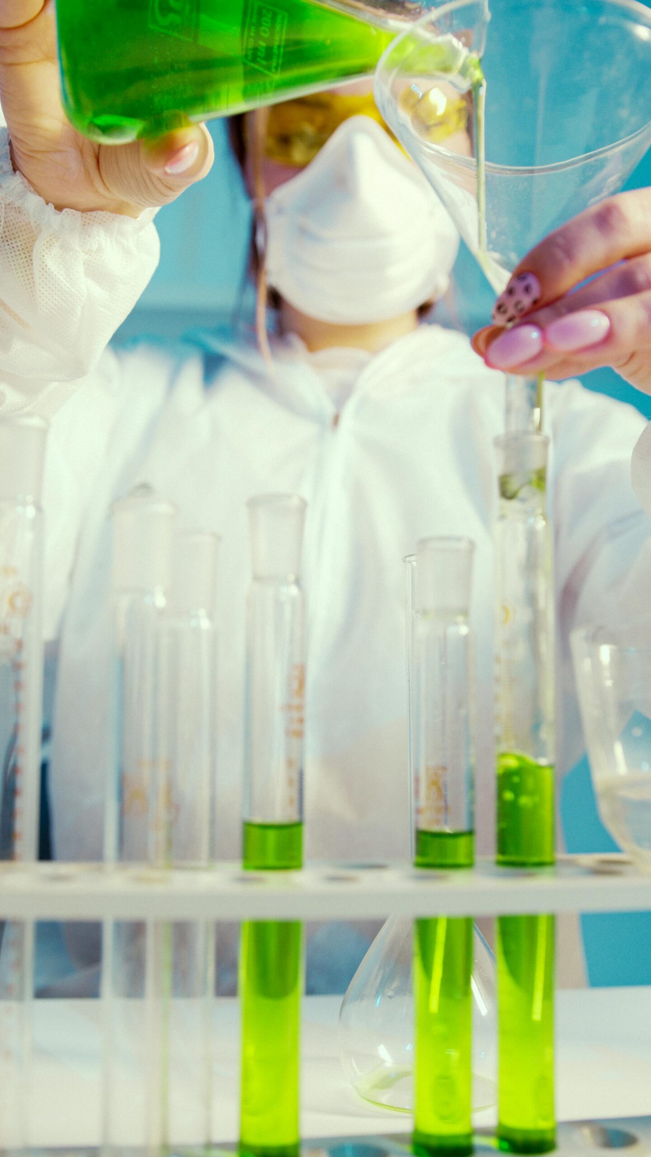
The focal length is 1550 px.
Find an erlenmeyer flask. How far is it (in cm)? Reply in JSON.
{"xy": [394, 1023], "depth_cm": 64.3}
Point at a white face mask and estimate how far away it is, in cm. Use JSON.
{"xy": [358, 232], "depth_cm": 101.3}
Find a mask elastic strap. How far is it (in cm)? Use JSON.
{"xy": [258, 224], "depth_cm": 106.7}
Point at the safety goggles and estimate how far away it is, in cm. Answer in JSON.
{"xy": [312, 124], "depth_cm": 102.1}
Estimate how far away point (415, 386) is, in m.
1.118
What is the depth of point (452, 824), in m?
0.559
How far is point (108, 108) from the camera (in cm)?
63.9
